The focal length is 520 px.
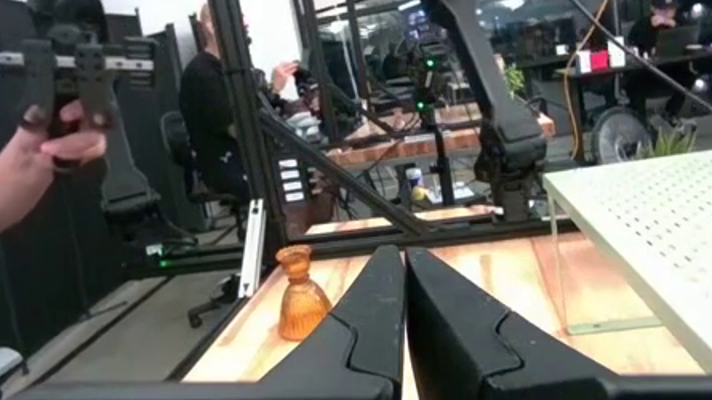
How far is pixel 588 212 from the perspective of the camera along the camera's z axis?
334 millimetres

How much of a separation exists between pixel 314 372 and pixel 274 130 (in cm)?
71.5

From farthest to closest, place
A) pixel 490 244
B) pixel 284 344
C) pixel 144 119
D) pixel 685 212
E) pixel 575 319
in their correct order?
1. pixel 144 119
2. pixel 490 244
3. pixel 284 344
4. pixel 575 319
5. pixel 685 212

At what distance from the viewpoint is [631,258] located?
0.843 ft

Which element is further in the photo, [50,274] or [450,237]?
[50,274]

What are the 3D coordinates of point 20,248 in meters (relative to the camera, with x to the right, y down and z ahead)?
(-1.582, 0.229, 2.461)

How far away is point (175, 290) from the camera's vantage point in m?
3.098

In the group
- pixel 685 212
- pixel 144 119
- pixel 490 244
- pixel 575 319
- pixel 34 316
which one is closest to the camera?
pixel 685 212

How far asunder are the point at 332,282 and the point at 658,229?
45.7cm

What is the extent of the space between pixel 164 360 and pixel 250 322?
6.022ft

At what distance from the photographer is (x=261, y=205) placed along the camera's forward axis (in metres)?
0.767

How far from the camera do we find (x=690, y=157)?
0.423m

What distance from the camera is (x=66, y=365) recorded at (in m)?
2.385

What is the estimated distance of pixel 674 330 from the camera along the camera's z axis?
0.677ft

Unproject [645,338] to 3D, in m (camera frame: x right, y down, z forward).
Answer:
(0.243, 0.116, 0.434)

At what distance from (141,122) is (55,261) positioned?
3.308ft

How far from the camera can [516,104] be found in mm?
712

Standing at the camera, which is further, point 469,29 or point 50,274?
point 50,274

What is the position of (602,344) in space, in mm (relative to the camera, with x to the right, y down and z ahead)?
(208, 122, 437)

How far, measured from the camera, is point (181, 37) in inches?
141.19

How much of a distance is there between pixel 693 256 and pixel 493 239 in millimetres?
471

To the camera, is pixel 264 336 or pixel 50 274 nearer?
pixel 264 336

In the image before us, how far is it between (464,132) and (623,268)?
4.152 ft
